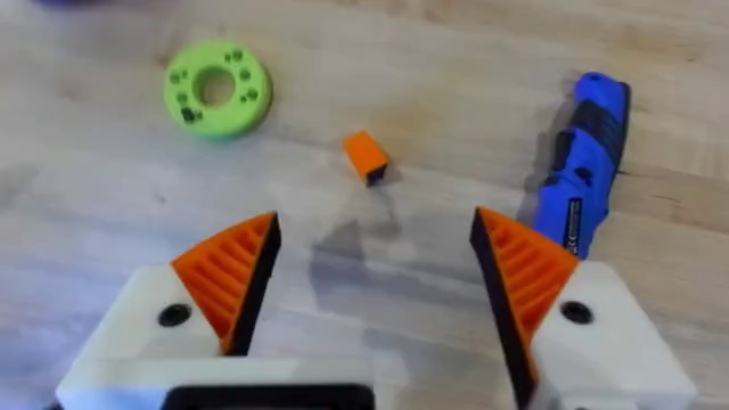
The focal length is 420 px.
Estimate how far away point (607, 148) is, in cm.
33.3
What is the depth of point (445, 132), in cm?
37.4
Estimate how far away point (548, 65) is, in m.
0.378
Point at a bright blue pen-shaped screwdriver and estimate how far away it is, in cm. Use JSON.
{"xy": [583, 160], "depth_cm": 33.3}
